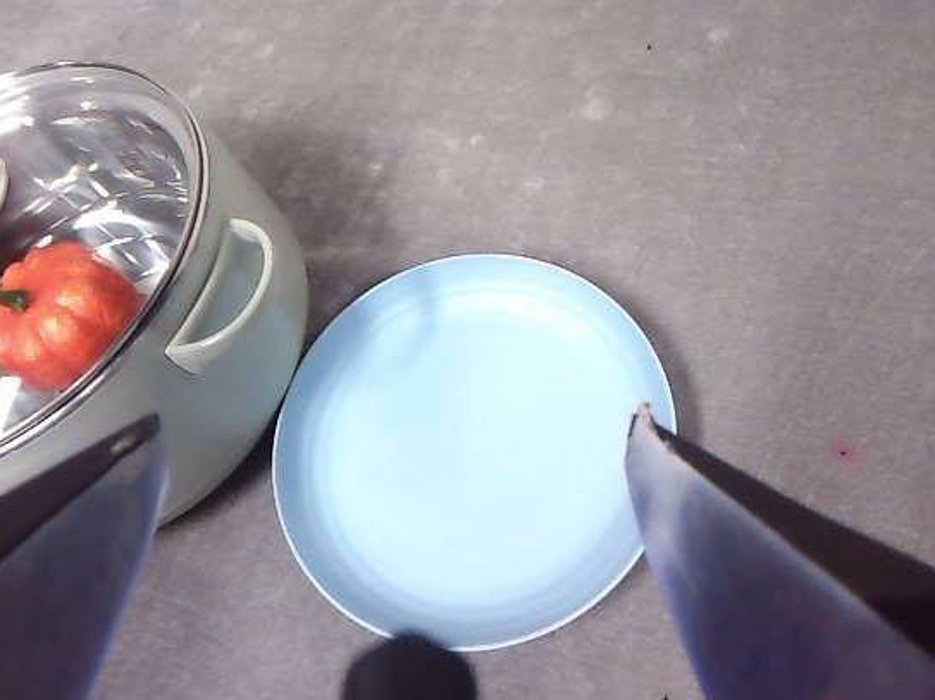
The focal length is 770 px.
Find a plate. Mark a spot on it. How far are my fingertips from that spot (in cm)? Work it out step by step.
Where the fingertips would meet: at (397, 434), depth ≈ 13.4 cm
Plate: at (470, 451), depth ≈ 39.4 cm
Forward = object depth - fingertip depth = 39.4 - 13.4 = 26.0 cm
Right of the fingertips ≈ 3.7 cm
Down from the fingertips ≈ 5.9 cm
Distance = sqrt(forward^2 + right^2 + down^2) = sqrt(26.0^2 + 3.7^2 + 5.9^2) = 26.9 cm
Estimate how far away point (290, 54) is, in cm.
60.7
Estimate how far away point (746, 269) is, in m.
0.398
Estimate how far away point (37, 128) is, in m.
0.448
